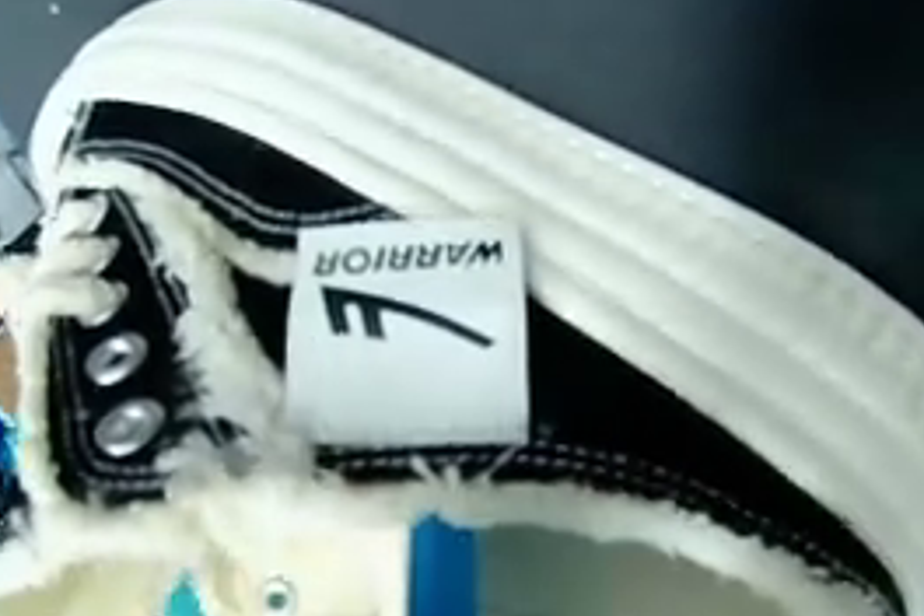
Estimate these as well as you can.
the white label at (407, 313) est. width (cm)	3.4
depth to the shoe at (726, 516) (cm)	8.8
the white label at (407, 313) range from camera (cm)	10.4
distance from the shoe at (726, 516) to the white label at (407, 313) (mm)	52
